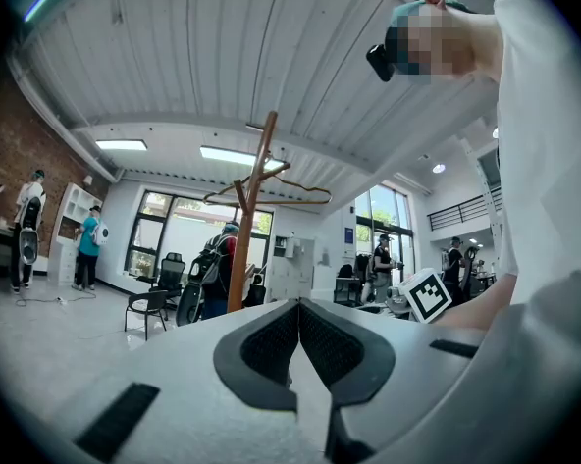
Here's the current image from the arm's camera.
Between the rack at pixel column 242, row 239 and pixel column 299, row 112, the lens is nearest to the rack at pixel column 242, row 239.
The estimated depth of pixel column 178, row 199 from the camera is 322 cm.
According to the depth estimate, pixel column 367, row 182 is 227 cm from the camera.
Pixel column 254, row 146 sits 206 cm from the camera.
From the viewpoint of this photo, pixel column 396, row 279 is 453 cm away.
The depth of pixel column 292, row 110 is 143 cm.
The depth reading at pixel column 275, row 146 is 203 cm.
